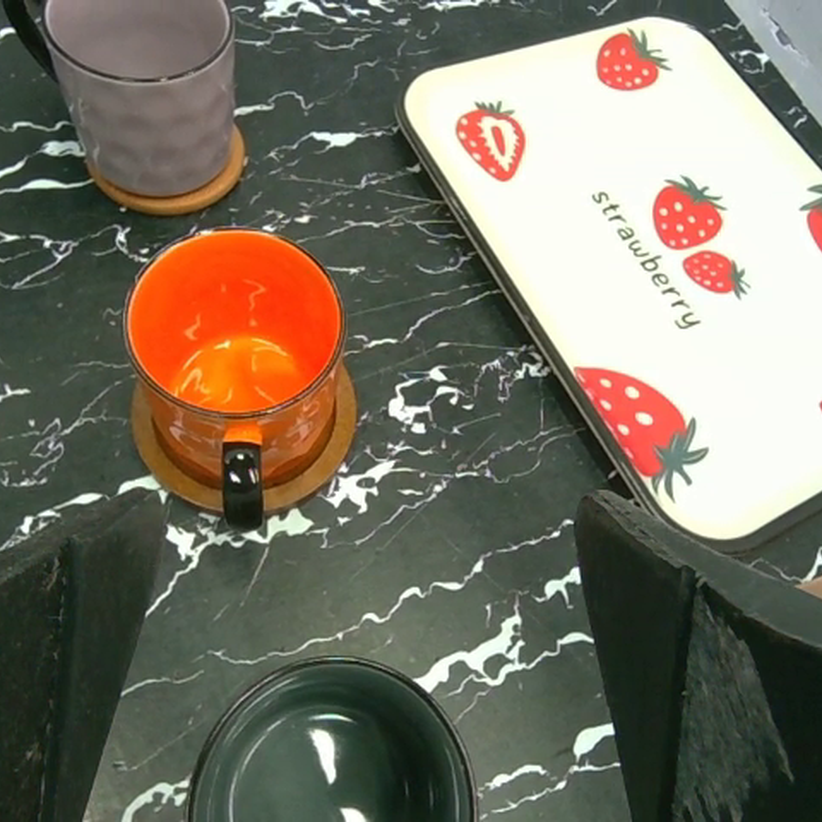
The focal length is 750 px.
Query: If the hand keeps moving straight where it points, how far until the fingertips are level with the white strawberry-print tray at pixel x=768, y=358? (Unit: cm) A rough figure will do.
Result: 22 centimeters
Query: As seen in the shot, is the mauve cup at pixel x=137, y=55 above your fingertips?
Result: Yes
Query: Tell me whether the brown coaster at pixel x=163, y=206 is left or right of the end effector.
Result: Left
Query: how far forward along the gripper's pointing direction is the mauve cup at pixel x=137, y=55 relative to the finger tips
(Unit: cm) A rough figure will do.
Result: 28 centimeters
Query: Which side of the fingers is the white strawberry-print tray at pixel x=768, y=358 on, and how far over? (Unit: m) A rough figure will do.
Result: 0.23 meters to the right
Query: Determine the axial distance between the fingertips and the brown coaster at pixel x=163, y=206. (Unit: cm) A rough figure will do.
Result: 28 centimeters
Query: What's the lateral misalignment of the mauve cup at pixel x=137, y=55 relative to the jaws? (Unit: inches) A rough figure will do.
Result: 5 inches to the left
